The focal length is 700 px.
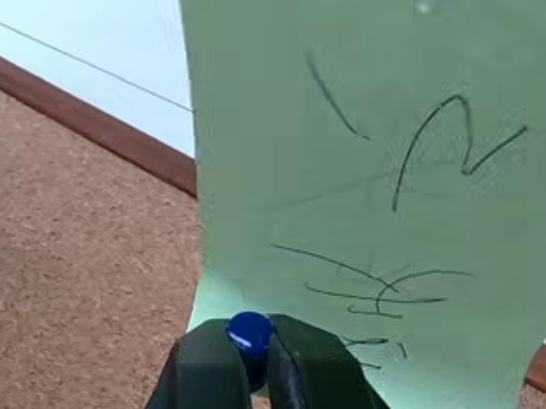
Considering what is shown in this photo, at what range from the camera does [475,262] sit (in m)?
0.100

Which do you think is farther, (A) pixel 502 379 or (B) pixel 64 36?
(B) pixel 64 36

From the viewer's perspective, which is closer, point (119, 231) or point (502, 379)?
point (502, 379)

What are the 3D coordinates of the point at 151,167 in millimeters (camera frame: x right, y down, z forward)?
(-45, -13, 256)

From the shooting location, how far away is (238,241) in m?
0.110

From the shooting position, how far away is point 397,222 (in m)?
0.099

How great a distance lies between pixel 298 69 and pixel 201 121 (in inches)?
0.65

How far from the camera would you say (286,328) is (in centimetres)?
10.3

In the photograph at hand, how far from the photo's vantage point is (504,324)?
106 mm

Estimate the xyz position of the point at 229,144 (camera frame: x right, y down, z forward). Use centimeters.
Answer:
(-0.6, -0.8, 9.8)

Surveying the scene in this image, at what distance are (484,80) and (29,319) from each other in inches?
5.78

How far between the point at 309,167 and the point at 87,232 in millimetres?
141

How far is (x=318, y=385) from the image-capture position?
7.9 cm

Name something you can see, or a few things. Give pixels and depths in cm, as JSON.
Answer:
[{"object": "blue-headed pushpin", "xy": [245, 333], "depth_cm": 10.3}, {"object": "pale green paper note", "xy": [417, 154], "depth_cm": 9.0}]

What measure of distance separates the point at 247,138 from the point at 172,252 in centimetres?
13.1

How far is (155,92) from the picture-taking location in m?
0.323

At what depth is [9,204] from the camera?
0.225 m

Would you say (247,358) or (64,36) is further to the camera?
(64,36)
